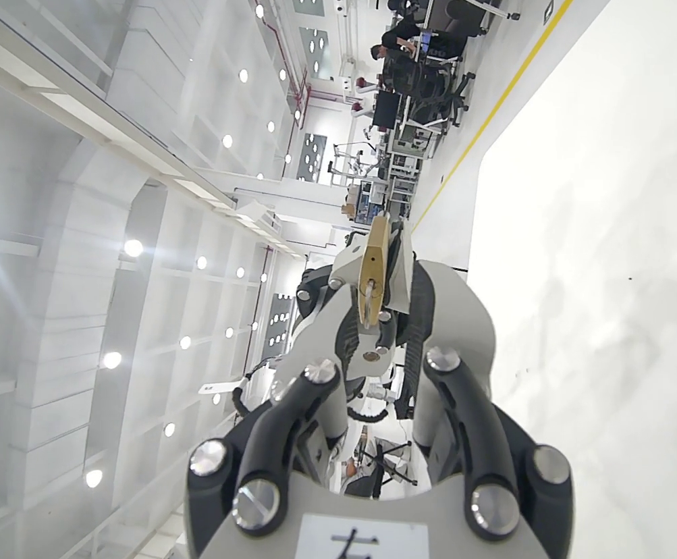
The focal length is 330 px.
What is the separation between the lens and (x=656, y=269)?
0.584ft

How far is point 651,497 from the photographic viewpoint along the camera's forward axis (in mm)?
155

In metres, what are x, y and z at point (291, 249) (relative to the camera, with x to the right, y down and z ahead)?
(-0.904, -0.676, 6.955)

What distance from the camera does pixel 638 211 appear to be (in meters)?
0.198

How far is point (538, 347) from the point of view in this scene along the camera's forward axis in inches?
11.72

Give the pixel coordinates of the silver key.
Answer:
(369, 293)

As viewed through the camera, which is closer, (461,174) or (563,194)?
(563,194)

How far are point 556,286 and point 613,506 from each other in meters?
0.177

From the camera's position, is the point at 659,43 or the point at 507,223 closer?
the point at 659,43

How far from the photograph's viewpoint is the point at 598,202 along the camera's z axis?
0.241 m

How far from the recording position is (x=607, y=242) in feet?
0.738

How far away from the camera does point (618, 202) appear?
21.8 cm

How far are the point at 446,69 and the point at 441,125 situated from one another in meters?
0.731

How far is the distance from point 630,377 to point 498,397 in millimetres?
196

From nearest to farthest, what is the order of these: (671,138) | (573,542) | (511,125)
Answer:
(671,138) → (573,542) → (511,125)

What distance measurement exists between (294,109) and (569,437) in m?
7.857

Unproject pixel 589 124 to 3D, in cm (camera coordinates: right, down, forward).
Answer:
(22.5, -14.0, 26.3)

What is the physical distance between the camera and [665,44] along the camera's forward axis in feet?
0.599
